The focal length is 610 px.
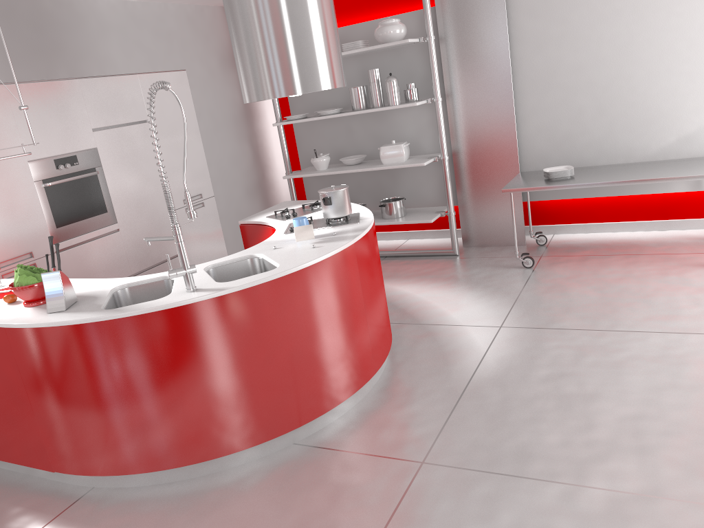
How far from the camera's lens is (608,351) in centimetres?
343

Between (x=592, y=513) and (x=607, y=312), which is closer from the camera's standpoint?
(x=592, y=513)

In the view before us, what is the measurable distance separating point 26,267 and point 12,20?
207 centimetres

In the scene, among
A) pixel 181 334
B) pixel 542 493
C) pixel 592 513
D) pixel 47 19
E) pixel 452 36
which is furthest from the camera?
pixel 452 36

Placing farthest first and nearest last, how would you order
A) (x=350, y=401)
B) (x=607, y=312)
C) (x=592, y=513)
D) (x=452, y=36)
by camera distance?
(x=452, y=36) → (x=607, y=312) → (x=350, y=401) → (x=592, y=513)

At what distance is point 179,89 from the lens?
546 cm

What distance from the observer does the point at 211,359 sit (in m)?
2.74

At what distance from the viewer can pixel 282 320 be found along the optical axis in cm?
286

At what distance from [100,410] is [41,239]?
6.53 ft

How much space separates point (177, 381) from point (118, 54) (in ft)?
10.7

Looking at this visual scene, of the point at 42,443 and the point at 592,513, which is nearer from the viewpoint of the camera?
the point at 592,513

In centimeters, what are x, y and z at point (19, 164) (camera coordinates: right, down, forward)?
(-224, -67, 411)

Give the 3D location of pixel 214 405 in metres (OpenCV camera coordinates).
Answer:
(-0.63, 0.65, 2.79)

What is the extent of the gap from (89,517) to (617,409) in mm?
2477

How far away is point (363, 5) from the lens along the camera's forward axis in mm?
5949

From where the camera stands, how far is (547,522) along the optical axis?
2256 millimetres

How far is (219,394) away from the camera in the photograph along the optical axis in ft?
9.15

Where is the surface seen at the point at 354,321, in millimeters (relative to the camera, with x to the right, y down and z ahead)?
(13, 303, 3220)

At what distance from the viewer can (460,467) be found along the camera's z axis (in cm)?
265

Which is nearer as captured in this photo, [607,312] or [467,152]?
[607,312]

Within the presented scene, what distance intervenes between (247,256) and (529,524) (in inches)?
73.5

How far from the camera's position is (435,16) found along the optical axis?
5.39 meters

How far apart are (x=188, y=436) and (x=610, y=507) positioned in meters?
1.80
